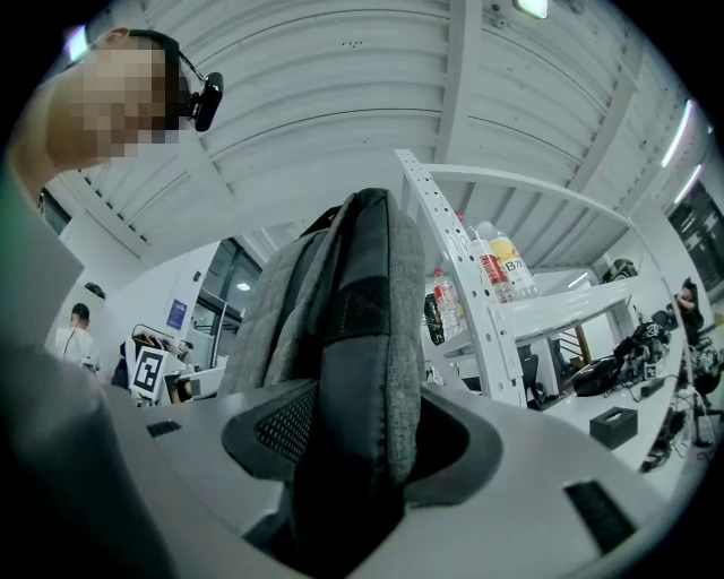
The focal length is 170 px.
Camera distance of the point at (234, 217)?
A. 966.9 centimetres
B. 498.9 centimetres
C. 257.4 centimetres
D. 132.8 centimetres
D
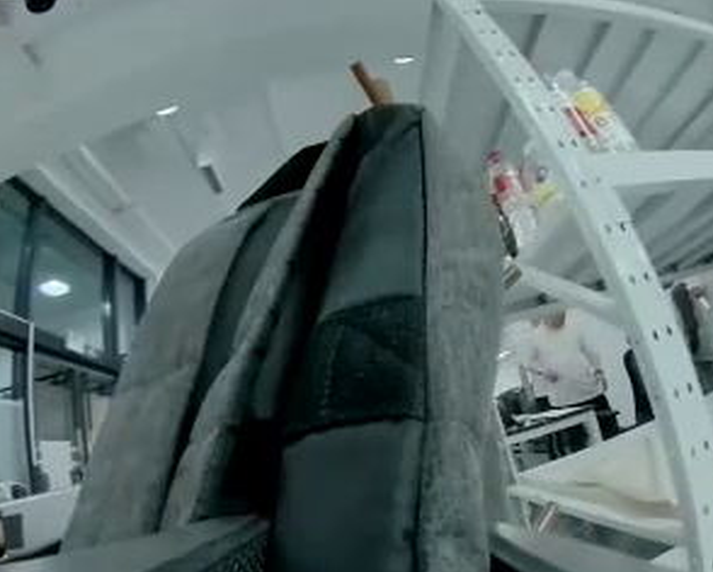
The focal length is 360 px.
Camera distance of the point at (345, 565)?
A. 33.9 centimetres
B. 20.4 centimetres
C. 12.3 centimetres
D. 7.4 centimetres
D
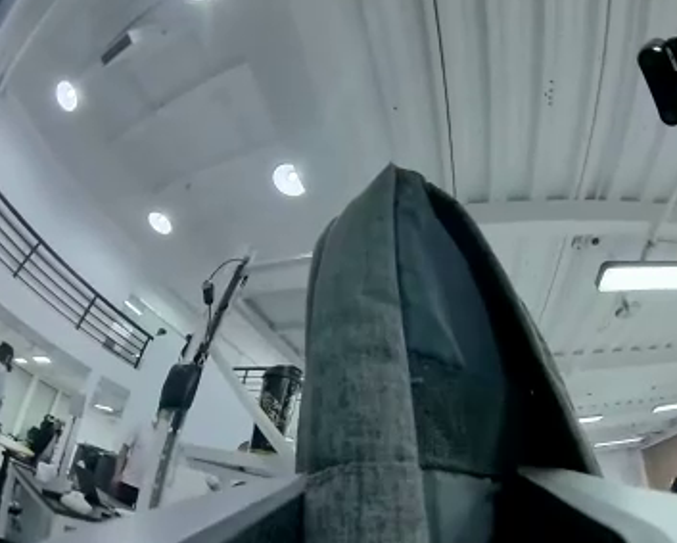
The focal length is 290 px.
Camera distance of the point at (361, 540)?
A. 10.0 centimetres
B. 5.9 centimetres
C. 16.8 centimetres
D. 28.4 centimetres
B
